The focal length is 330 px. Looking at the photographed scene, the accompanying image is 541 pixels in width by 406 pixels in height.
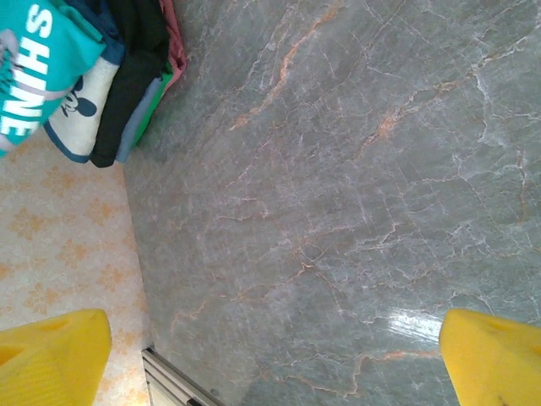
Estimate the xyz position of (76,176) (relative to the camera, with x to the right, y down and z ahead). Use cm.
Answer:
(-39.1, -4.7, 65.0)

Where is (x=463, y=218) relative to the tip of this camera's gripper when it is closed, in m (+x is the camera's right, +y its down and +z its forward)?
(0.120, -0.024, 0.115)

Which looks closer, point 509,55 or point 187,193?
point 509,55

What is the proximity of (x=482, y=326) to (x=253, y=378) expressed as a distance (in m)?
0.401

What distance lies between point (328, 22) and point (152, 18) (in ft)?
0.688

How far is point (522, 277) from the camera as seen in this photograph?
0.625 ft

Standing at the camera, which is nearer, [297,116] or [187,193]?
[297,116]

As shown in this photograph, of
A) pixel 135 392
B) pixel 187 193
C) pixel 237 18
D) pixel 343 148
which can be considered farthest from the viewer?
pixel 135 392

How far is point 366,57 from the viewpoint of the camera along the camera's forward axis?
0.236 meters

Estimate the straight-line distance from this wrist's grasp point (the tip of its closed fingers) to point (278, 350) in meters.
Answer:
0.308

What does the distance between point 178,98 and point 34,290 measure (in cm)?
46.7

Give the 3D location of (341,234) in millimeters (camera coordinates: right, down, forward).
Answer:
(57, 29, 280)

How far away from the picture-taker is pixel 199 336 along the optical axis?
511mm

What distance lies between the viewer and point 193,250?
475 millimetres

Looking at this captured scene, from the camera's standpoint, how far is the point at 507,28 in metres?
0.176

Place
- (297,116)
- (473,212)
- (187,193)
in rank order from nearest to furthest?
(473,212) < (297,116) < (187,193)

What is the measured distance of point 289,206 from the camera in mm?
319

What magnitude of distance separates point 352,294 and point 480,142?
0.154m

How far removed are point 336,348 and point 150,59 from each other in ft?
1.139

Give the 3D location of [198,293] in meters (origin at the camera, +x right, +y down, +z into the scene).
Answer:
(-0.112, 0.138, 0.487)

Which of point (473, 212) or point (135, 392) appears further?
point (135, 392)

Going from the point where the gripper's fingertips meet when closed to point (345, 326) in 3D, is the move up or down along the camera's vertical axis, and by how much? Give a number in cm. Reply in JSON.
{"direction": "down", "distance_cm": 7.8}

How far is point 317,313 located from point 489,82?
0.763ft

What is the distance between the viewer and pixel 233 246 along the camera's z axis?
1.308 ft

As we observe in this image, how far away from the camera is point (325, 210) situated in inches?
11.35

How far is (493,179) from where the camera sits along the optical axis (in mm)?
193

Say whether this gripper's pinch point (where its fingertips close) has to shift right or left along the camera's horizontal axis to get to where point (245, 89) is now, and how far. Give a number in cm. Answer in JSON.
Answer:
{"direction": "left", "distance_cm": 2.9}
